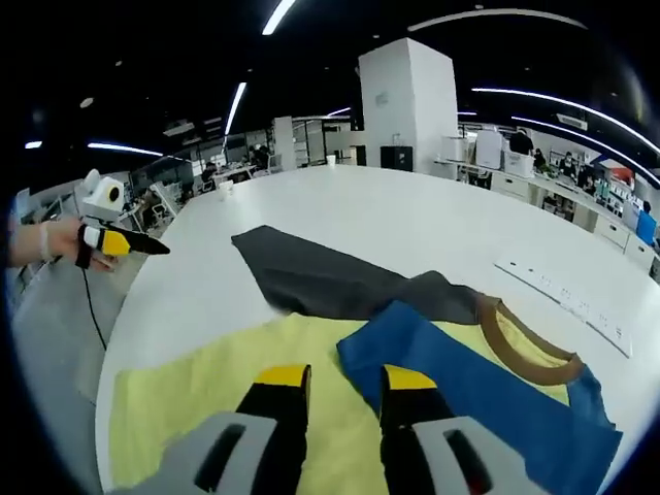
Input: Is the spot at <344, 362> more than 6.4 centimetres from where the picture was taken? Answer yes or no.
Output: Yes
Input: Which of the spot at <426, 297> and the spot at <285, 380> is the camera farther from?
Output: The spot at <426, 297>
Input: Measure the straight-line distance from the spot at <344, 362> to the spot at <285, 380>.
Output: 7.6 centimetres
